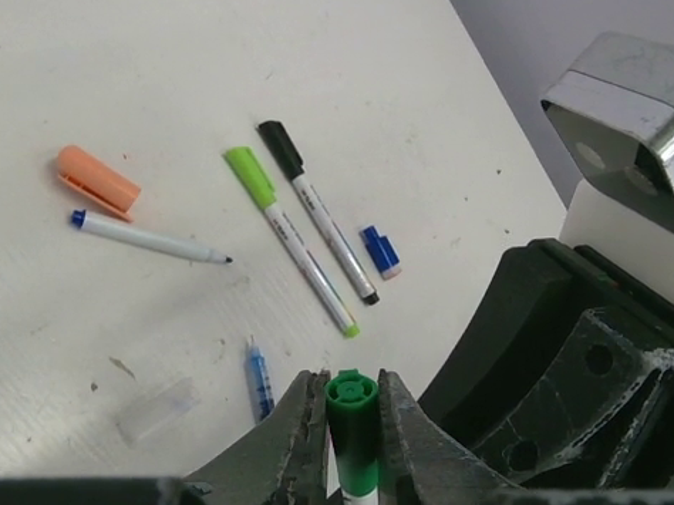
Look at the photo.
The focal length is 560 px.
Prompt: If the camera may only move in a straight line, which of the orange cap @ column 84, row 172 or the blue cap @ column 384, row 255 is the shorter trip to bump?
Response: the orange cap

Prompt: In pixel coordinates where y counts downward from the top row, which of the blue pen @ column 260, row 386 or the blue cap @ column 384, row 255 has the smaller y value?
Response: the blue cap

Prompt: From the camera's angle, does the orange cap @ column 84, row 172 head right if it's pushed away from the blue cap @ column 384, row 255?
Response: no

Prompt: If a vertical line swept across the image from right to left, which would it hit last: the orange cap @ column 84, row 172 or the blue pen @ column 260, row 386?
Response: the orange cap

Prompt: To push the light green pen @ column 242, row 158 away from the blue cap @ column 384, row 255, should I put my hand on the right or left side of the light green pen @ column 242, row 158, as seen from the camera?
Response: right

